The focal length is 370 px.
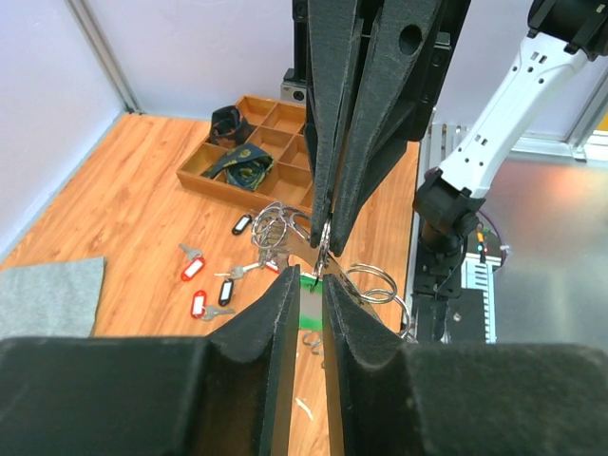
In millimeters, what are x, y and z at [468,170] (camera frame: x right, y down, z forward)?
(207, -79, 480)

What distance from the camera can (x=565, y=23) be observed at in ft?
1.286

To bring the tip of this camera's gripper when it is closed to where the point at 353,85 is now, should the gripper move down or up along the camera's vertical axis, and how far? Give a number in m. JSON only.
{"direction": "up", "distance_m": 0.073}

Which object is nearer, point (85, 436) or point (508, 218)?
point (85, 436)

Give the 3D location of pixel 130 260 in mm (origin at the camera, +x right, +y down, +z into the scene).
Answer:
(-313, 51, 645)

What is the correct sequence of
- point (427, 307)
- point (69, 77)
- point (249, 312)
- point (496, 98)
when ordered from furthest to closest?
1. point (69, 77)
2. point (427, 307)
3. point (496, 98)
4. point (249, 312)

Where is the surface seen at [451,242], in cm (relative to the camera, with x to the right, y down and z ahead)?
(21.7, 1.7, 56.6)

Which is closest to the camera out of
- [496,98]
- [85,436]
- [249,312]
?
[85,436]

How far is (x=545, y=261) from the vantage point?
1.931 feet

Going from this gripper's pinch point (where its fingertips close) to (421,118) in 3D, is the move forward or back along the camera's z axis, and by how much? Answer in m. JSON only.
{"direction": "forward", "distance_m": 0.031}

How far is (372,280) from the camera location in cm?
59.0

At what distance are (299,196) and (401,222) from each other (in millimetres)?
193

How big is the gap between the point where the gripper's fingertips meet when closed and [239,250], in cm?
50.8

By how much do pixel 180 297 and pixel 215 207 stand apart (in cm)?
18.9

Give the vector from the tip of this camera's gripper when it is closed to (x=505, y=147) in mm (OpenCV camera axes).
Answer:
(245, -123, 309)

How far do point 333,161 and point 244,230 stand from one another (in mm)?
541

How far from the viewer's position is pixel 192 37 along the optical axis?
2.516 feet

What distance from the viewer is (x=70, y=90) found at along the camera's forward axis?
780 millimetres

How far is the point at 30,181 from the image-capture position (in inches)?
28.43

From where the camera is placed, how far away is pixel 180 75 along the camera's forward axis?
2.784ft

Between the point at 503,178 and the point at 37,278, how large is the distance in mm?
849

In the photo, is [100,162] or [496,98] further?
[100,162]

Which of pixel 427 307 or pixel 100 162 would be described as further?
pixel 100 162

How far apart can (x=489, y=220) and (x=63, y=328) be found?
2.333ft

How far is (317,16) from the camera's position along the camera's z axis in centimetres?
13.2

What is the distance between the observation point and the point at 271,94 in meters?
0.835

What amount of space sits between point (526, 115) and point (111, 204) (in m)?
0.716
